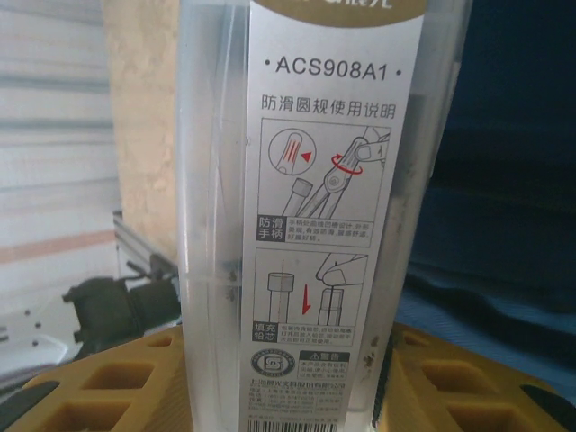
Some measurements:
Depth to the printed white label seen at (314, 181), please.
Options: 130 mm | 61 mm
61 mm

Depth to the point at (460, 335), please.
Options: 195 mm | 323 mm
195 mm

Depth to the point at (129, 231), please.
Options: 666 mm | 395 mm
666 mm

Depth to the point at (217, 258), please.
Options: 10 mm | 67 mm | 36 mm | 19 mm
67 mm

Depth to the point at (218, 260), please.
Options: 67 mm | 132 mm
67 mm

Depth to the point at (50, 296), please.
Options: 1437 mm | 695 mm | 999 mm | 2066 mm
695 mm

